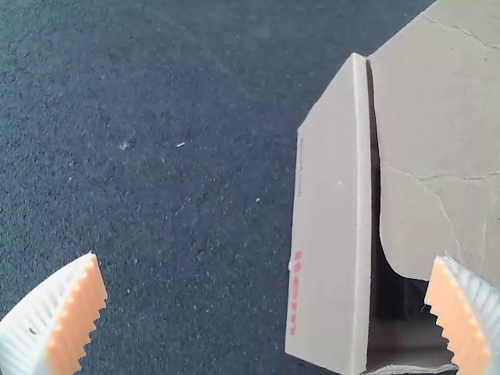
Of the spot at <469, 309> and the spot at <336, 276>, the spot at <469, 309> is higher.
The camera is 22.3 centimetres above the floor.
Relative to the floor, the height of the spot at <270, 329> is 0.0 centimetres.
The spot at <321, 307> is 5.3 centimetres above the floor.
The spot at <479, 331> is 14.3 centimetres above the floor.
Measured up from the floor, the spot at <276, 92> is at 0.0 centimetres.
